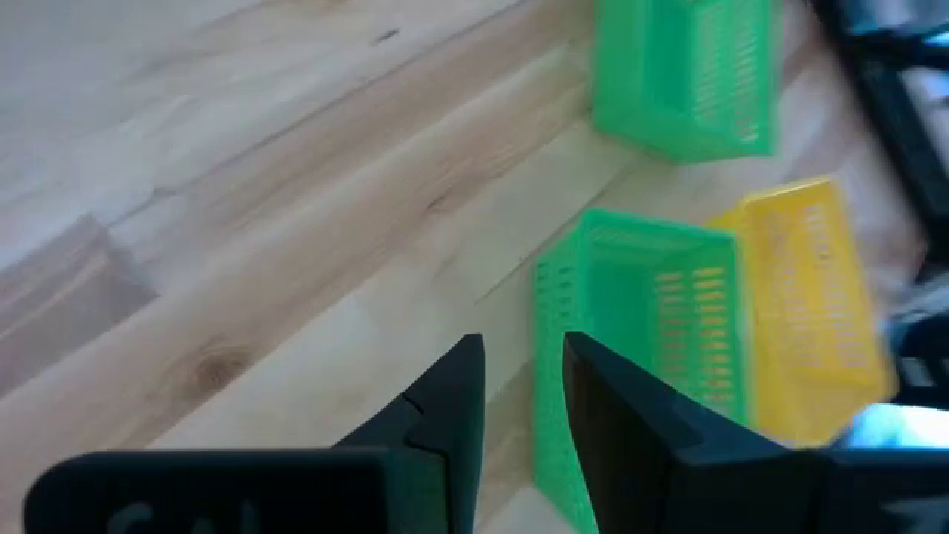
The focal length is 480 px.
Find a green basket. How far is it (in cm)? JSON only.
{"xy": [684, 79], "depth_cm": 35.0}
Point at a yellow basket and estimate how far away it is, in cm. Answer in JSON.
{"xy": [822, 365], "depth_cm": 34.9}
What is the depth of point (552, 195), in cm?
28.3
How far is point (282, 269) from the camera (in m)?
0.210
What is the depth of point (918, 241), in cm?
48.8
